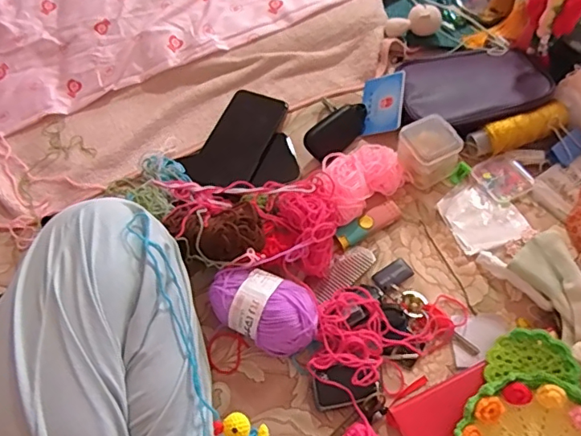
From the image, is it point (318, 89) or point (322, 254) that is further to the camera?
point (318, 89)

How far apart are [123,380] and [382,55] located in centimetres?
52.1

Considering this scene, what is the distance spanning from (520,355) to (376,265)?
0.166 meters

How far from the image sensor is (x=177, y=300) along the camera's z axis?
1.518 feet

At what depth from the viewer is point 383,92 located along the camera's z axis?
665mm

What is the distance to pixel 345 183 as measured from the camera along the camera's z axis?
0.574 metres

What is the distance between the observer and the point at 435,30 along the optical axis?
711 mm

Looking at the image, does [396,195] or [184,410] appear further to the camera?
[396,195]

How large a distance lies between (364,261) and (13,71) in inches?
21.93

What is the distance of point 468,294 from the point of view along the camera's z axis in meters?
0.553

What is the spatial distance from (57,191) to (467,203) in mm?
493

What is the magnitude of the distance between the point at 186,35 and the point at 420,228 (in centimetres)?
41.3

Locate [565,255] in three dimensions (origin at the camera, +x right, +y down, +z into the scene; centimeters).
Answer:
(27.4, 3.7, 51.8)

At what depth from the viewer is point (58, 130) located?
661mm

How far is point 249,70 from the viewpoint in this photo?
69.9cm

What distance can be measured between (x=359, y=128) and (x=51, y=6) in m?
0.504

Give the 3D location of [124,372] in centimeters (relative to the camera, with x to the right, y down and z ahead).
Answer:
(-14.0, 13.0, 42.7)

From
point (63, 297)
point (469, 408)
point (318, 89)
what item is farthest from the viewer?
point (318, 89)

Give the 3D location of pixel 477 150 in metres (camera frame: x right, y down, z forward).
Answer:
(0.222, -0.079, 0.612)

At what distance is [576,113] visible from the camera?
0.608 meters

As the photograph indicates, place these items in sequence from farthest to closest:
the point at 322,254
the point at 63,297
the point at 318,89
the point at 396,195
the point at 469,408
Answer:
the point at 318,89, the point at 396,195, the point at 322,254, the point at 469,408, the point at 63,297

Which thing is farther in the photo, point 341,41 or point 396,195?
point 341,41

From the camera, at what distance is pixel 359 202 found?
1.888 ft
